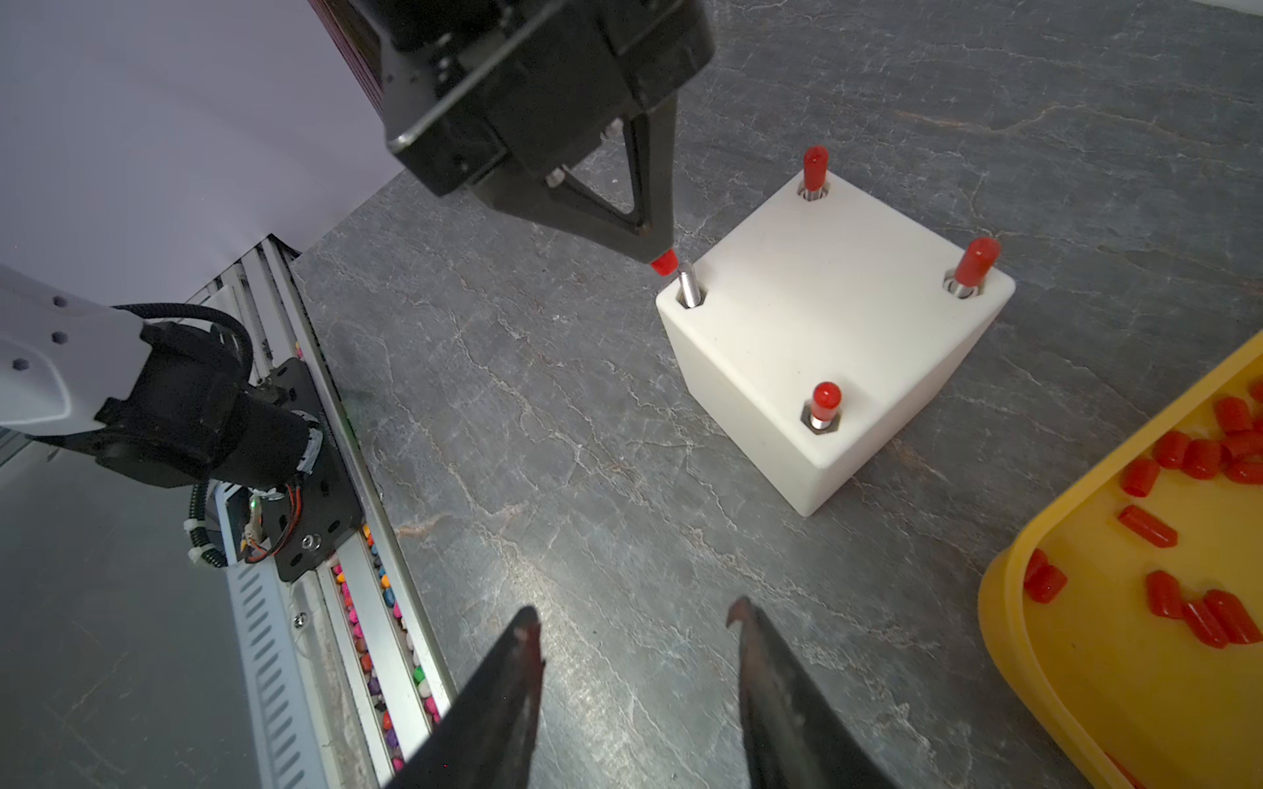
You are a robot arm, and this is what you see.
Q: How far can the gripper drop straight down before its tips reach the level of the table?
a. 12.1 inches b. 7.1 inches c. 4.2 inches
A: b.
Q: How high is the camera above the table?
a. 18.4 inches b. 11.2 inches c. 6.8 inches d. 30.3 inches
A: b.
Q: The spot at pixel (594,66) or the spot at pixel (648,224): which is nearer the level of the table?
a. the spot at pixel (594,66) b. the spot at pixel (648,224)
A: b.
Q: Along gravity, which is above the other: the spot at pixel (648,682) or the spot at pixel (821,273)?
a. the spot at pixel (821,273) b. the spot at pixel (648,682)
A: a.
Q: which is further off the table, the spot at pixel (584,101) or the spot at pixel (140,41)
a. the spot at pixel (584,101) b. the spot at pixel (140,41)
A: a.
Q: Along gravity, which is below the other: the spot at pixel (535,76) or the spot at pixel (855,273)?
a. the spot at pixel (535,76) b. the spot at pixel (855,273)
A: b.
